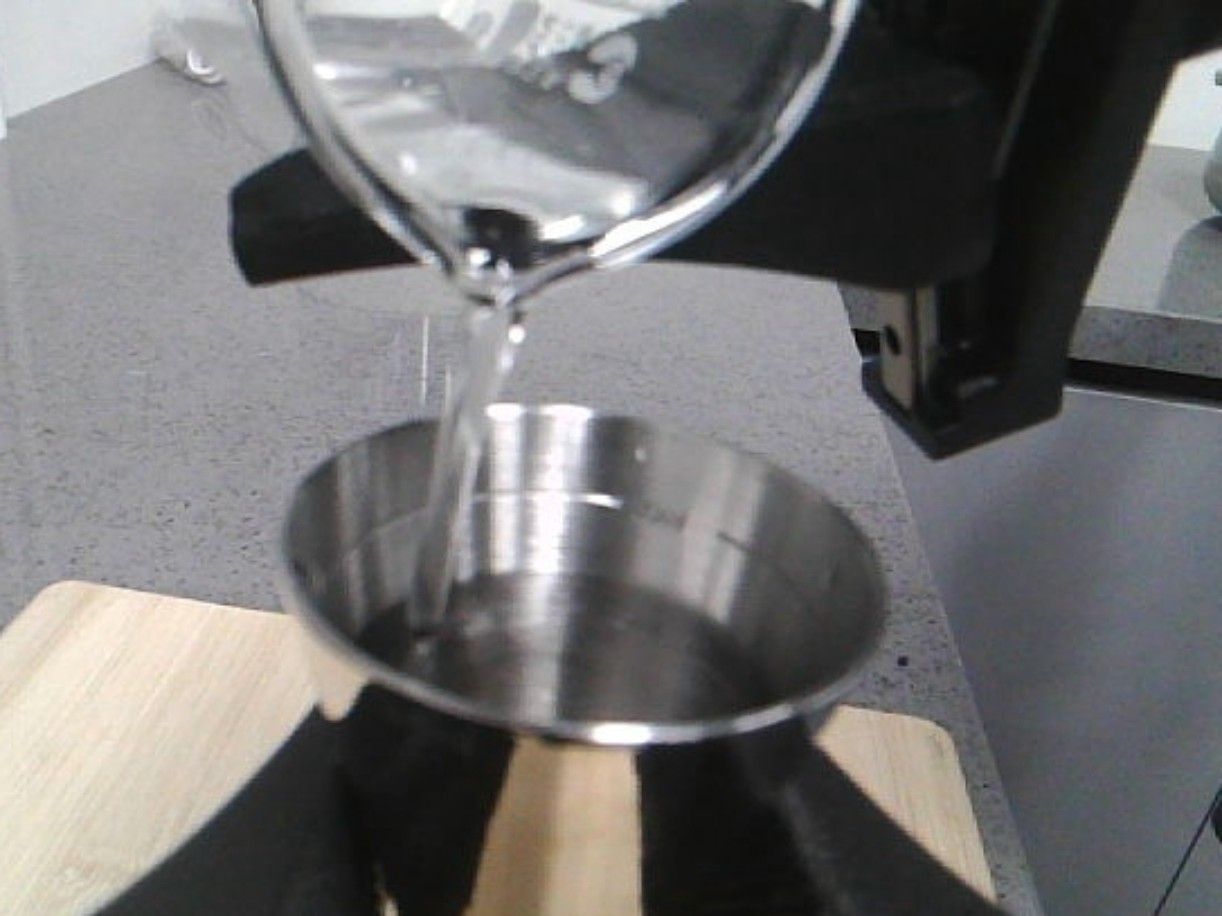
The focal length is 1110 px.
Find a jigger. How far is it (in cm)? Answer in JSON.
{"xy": [554, 761], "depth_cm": 6.8}
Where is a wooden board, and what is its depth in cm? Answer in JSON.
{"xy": [118, 714], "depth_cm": 29.5}
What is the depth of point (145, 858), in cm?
25.7
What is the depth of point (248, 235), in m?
0.106
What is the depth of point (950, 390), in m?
0.137
